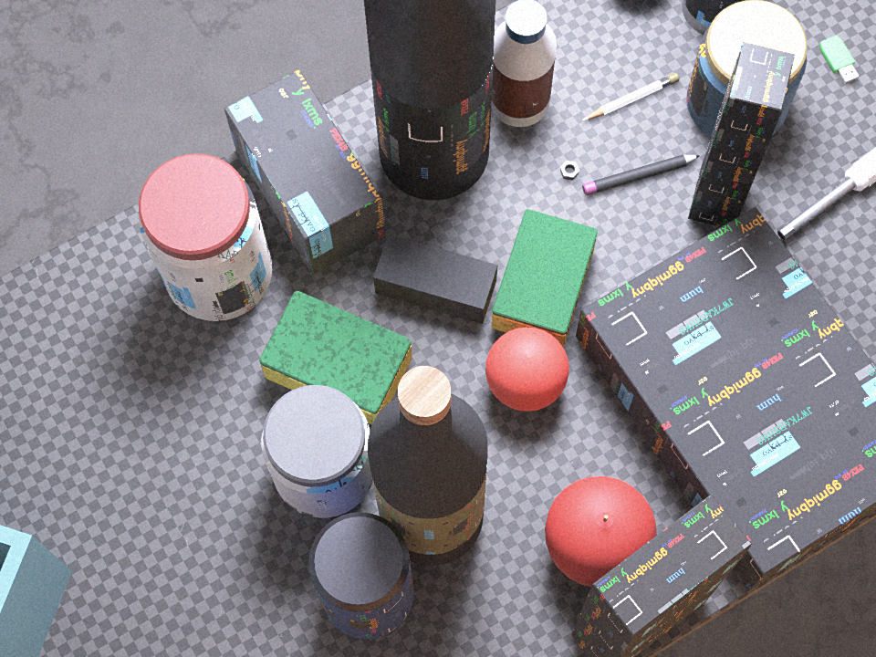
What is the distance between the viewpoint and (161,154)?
6.635 ft

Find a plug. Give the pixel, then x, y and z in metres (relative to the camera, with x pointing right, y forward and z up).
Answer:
[839, 58], at (0.324, 1.307, 0.218)

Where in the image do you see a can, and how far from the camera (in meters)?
[362, 575], 1.054 meters

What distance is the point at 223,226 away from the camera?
3.697 feet

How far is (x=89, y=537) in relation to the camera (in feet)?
3.902

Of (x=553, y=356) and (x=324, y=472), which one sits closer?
(x=324, y=472)

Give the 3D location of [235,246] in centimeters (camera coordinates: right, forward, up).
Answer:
(-14.2, 114.0, 5.8)

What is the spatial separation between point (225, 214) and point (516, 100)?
10.39 inches

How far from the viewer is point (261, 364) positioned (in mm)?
1196

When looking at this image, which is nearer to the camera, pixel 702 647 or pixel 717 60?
pixel 717 60

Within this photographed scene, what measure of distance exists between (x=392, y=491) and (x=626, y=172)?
15.43 inches

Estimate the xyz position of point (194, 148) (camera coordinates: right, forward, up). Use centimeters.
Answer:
(-30.4, 202.5, 22.5)

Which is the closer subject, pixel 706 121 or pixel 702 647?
pixel 706 121

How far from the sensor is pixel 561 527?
112.5 cm

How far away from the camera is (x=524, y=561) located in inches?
46.44

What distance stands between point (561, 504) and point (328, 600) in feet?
0.609

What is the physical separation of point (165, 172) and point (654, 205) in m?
0.386

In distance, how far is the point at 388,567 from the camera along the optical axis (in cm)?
105.6

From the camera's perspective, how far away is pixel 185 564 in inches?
46.52
